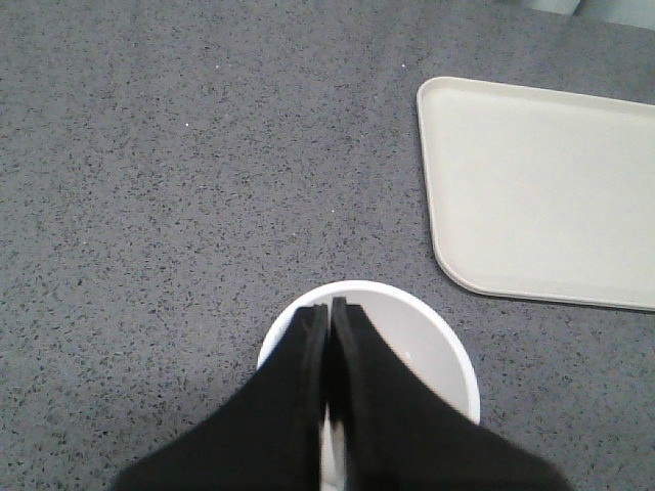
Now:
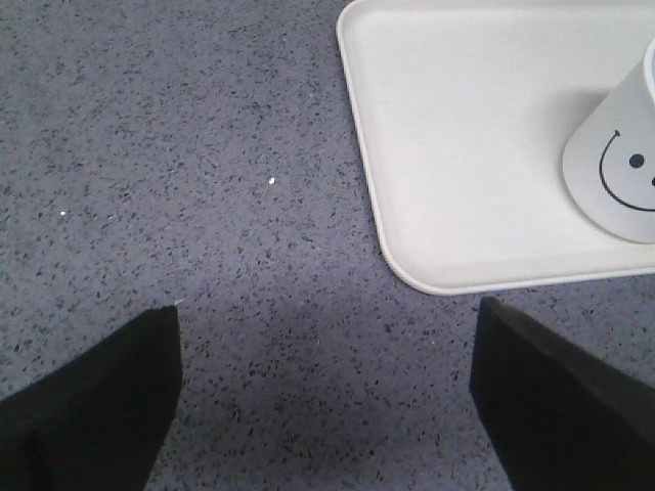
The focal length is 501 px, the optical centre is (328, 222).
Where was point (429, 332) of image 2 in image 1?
[464, 322]
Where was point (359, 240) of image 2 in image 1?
[416, 245]
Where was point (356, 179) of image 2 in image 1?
[419, 202]
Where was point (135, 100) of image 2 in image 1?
[262, 119]
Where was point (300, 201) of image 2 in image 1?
[373, 209]
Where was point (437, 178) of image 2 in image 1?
[483, 212]
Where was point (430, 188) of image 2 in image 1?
[476, 218]
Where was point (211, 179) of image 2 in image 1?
[309, 182]
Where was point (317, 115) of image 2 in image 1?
[394, 152]
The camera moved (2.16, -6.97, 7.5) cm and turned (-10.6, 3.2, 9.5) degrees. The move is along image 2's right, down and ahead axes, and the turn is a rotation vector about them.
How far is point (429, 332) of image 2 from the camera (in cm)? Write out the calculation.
Same point in image 1: (464, 322)
Lens distortion: small
Without the rotation = (464, 322) rotated by (10.6, -3.2, -9.5) degrees = (439, 207)
Shift in y = 207 - 332 = -125 px
Pixels from centre = 207 - 222 = -15 px
Depth = (focal length * move down - pixels from centre * move ahead) / shift = (501 * (-6.97) - (-15) * 7.5) / (-125) = (-3491.97 - (-112.5)) / (-125) = -3379.47 / (-125) = 27.0 cm
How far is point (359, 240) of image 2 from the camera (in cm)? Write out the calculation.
Same point in image 1: (416, 245)
Lens distortion: small
Without the rotation = (416, 245) rotated by (10.6, -3.2, -9.5) degrees = (383, 140)
Shift in y = 140 - 240 = -100 px
Pixels from centre = 140 - 222 = -82 px
Depth = (focal length * move down - pixels from centre * move ahead) / shift = (501 * (-6.97) - (-82) * 7.5) / (-100) = (-3491.97 - (-615)) / (-100) = -2876.97 / (-100) = 28.8 cm
